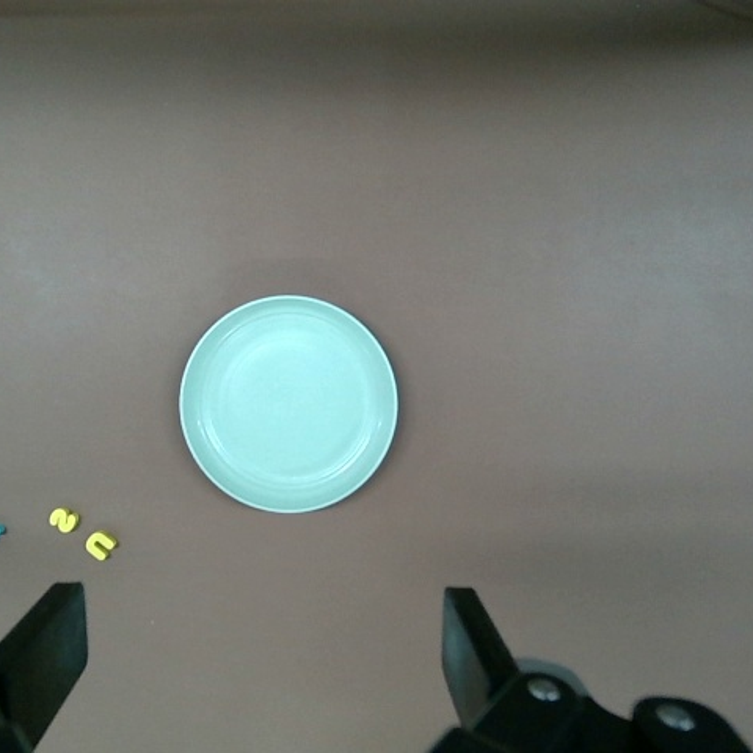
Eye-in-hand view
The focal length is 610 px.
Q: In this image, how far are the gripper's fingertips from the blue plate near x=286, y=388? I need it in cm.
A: 41.3 cm
